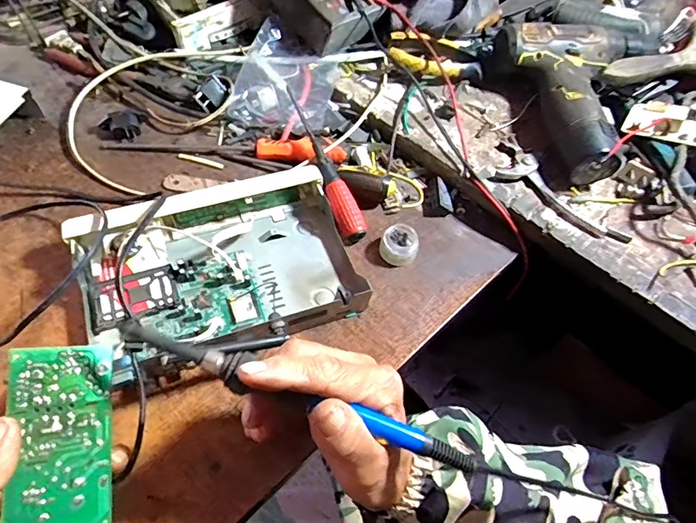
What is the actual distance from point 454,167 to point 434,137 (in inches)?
1.80

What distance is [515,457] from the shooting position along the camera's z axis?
15.72 inches

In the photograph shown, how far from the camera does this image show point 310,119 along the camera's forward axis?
19.51 inches

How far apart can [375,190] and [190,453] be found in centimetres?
27.2

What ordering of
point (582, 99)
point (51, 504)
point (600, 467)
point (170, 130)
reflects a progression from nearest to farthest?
point (51, 504), point (600, 467), point (582, 99), point (170, 130)

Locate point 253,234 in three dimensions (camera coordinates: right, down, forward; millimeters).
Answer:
(-87, -25, 430)

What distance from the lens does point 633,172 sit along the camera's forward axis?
46.9cm

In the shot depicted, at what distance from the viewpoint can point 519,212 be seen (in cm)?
44.0

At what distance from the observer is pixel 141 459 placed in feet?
1.070

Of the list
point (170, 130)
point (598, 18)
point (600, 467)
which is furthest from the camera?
point (598, 18)

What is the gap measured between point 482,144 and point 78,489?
446mm

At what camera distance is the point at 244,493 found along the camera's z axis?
31.9 cm

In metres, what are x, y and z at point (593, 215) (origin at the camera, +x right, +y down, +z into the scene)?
(0.236, -0.044, 0.445)

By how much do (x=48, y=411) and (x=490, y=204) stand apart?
38.8 cm

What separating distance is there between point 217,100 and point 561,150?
361 millimetres

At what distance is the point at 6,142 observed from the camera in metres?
0.474

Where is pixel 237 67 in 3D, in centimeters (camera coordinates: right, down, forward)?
(-12.4, -21.7, 52.3)

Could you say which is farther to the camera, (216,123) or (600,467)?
(216,123)

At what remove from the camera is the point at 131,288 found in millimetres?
381

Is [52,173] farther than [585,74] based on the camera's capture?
No

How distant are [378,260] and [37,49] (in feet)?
1.607

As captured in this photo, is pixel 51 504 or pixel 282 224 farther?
pixel 282 224

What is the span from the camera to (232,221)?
1.451 ft
